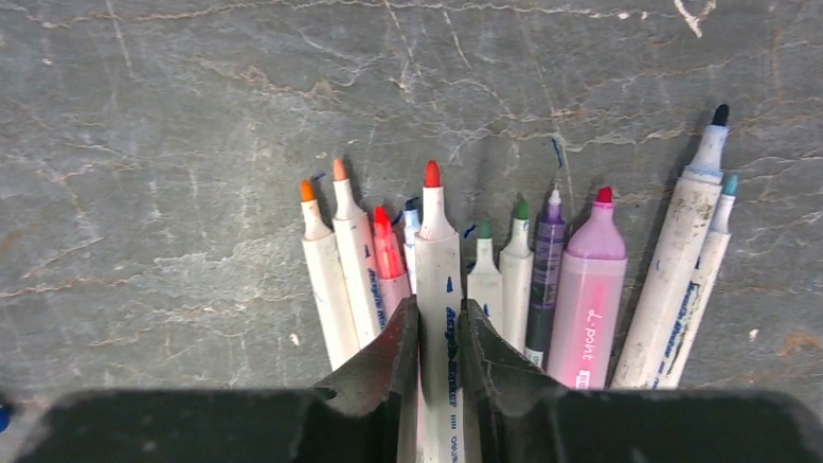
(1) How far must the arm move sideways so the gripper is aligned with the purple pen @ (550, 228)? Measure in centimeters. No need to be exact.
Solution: Right: 4 cm.
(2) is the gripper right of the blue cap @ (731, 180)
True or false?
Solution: False.
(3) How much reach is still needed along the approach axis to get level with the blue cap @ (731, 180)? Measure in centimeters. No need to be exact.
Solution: 4 cm.
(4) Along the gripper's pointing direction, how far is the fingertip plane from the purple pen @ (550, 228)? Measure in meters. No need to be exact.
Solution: 0.03 m.
